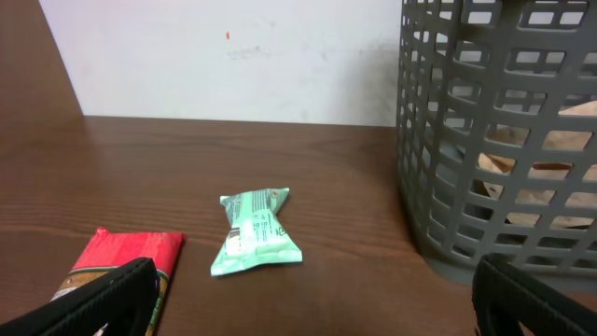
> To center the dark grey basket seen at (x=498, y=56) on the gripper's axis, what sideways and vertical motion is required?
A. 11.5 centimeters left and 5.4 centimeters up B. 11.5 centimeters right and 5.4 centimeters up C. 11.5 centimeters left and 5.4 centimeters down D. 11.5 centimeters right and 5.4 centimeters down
B
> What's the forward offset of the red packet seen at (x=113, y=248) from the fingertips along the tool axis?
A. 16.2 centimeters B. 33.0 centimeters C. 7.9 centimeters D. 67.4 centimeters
A
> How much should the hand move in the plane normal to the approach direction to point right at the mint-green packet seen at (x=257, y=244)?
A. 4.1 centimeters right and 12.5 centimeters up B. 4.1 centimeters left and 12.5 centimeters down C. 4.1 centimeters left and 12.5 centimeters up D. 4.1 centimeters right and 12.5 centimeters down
B
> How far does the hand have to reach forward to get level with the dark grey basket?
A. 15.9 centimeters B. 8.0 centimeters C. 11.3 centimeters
C
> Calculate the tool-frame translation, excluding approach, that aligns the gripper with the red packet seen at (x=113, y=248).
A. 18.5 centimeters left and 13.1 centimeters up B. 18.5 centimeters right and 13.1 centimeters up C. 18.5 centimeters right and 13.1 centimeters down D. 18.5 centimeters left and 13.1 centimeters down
D
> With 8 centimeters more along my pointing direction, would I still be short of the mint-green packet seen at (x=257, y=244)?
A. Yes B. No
A
